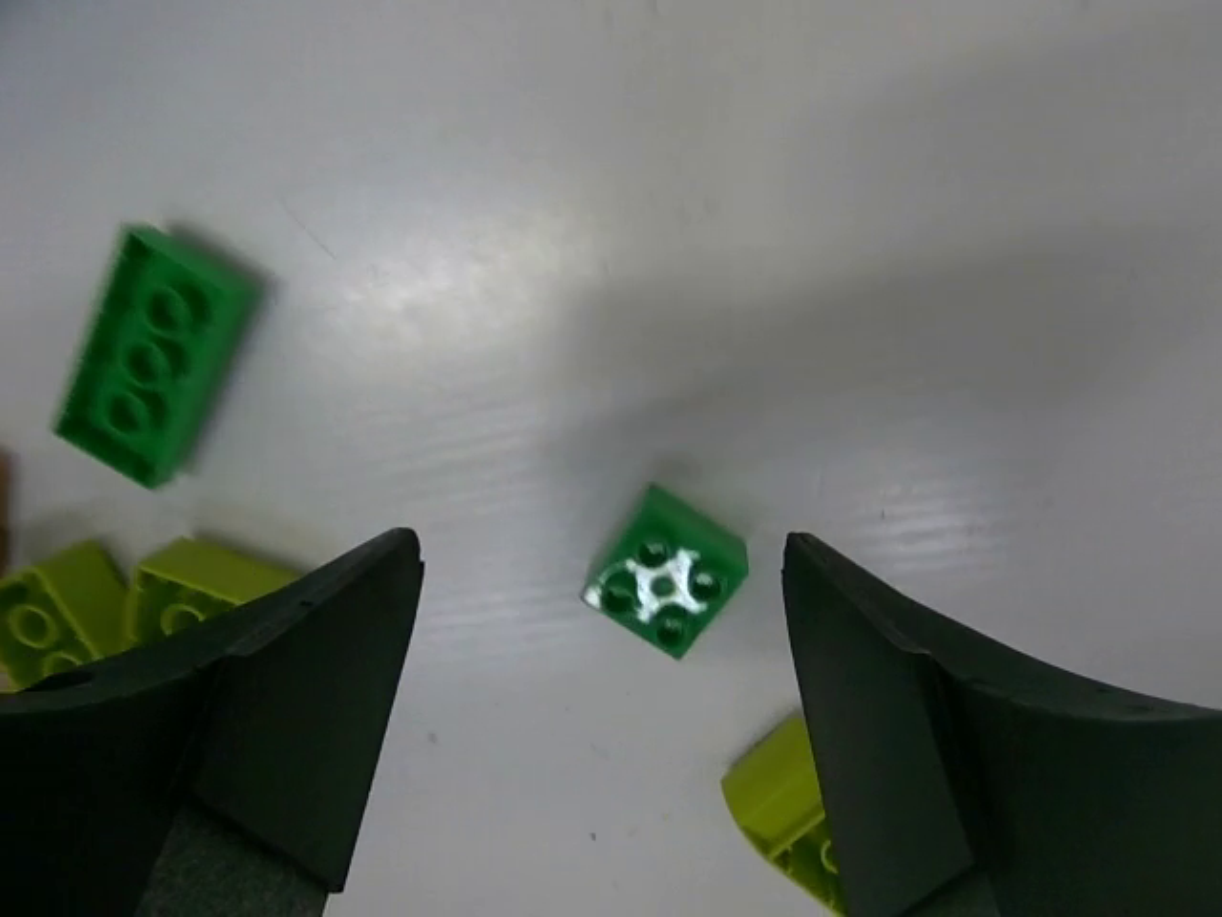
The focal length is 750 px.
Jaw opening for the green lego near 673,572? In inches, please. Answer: 1.2
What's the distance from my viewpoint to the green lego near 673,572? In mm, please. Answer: 188
